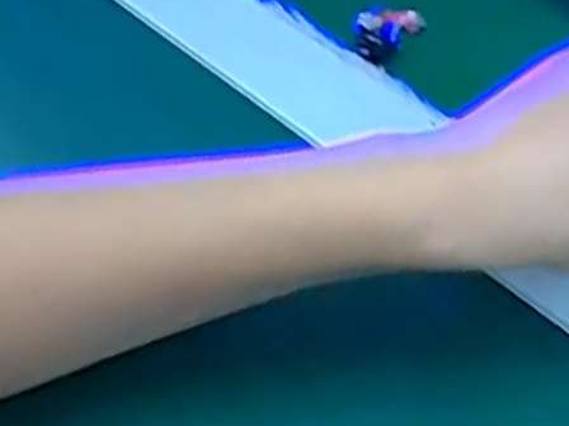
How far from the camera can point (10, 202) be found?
235 millimetres

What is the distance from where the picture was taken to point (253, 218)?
24.3 centimetres

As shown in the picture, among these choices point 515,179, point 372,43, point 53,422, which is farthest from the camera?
point 372,43

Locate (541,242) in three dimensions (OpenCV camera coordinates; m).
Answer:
(0.063, 0.007, 0.240)

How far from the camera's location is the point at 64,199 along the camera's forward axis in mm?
234

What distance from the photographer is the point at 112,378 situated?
0.263 m

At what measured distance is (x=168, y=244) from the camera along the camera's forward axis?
241 mm

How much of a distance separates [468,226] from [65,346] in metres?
0.110

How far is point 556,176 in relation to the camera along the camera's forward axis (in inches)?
9.25

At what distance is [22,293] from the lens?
23.9cm

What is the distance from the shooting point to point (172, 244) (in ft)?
0.792

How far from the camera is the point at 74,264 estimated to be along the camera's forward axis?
0.775 feet

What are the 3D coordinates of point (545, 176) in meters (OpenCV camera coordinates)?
(0.063, -0.009, 0.234)

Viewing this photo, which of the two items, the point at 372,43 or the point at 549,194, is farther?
the point at 372,43

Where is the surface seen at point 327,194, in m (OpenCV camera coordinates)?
(0.011, -0.005, 0.243)

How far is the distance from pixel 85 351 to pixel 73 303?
0.81 inches

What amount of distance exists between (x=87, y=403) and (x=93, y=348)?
15mm

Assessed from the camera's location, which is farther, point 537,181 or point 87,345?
point 87,345

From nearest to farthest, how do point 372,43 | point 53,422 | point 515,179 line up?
point 515,179
point 53,422
point 372,43

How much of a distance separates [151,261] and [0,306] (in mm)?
38

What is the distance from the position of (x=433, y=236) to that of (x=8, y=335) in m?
0.110

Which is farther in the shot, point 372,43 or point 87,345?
point 372,43
